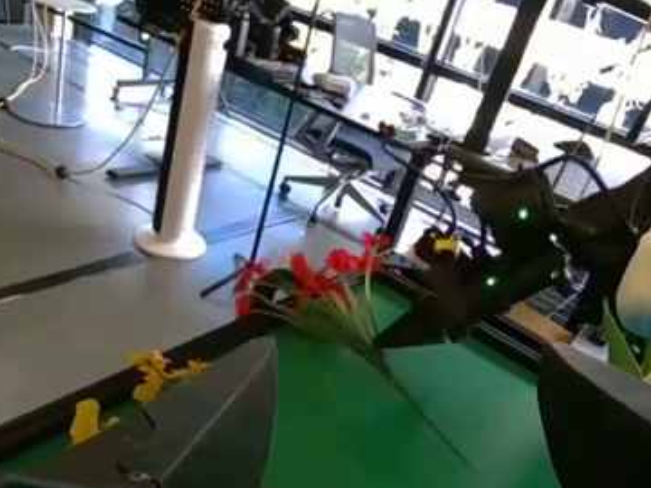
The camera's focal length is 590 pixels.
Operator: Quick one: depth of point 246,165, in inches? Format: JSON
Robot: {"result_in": 151.1}
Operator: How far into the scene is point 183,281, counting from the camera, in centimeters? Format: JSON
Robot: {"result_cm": 239.4}
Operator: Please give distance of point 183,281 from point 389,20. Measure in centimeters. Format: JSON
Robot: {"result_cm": 224.9}
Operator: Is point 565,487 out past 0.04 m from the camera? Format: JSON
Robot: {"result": true}
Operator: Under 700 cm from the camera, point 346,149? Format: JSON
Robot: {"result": true}
